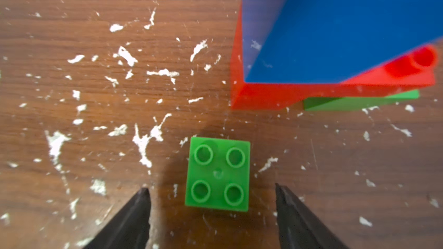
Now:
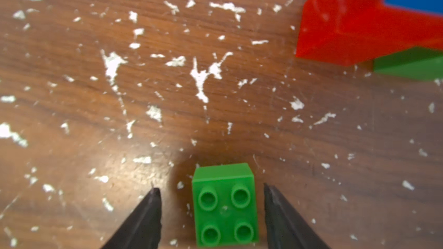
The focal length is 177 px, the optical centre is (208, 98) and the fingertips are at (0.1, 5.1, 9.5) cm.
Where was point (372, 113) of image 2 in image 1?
[312, 150]
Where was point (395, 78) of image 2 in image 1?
[326, 112]
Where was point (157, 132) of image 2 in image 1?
[102, 207]
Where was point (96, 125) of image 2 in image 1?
[38, 210]
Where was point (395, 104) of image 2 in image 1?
[332, 138]
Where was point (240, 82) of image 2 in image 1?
[181, 141]
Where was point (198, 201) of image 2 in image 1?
out of view
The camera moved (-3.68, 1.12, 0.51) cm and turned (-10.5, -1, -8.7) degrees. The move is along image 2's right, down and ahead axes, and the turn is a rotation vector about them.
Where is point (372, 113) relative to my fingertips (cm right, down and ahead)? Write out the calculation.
In image 1: (312, 150)
Lens distortion: small
Without the rotation = (312, 150) rotated by (10.5, 1, 8.7) degrees = (305, 131)
Disparity in x = 305 - 372 = -67 px
Pixels from centre = 305 - 208 = 97 px
Depth = (focal length * move right - pixels from centre * move ahead) / disparity = (177 * (-3.68) - 97 * 0.51) / (-67) = (-651.36 - 49.47) / (-67) = -700.83 / (-67) = 10.5 cm
Right of the camera = (x - centre x) * depth / focal length = (372 - 208) * 10.5 / 177 = 9.7 cm
Down from the camera = (y - centre y) * depth / focal length = (113 - 98) * 10.5 / 177 = 0.9 cm
From the fingertips = (right, down, depth) - fingertips = (9.7, 0.9, 10.5) - (0.1, 5.1, 9.5) = (9.6, -4.2, 1.0) cm
Is that point where the fingertips would close? no
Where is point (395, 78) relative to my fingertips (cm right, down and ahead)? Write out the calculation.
In image 1: (326, 112)
Lens distortion: small
Without the rotation = (326, 112) rotated by (10.5, 1, 8.7) degrees = (329, 98)
Disparity in x = 329 - 395 = -66 px
Pixels from centre = 329 - 208 = 121 px
Depth = (focal length * move right - pixels from centre * move ahead) / disparity = (177 * (-3.68) - 121 * 0.51) / (-66) = (-651.36 - 61.71) / (-66) = -713.07 / (-66) = 10.8 cm
Right of the camera = (x - centre x) * depth / focal length = (395 - 208) * 10.8 / 177 = 11.4 cm
Down from the camera = (y - centre y) * depth / focal length = (78 - 98) * 10.8 / 177 = -1.2 cm
From the fingertips = (right, down, depth) - fingertips = (11.4, -1.2, 10.8) - (0.1, 5.1, 9.5) = (11.3, -6.3, 1.3) cm
Is that point where the fingertips would close? no
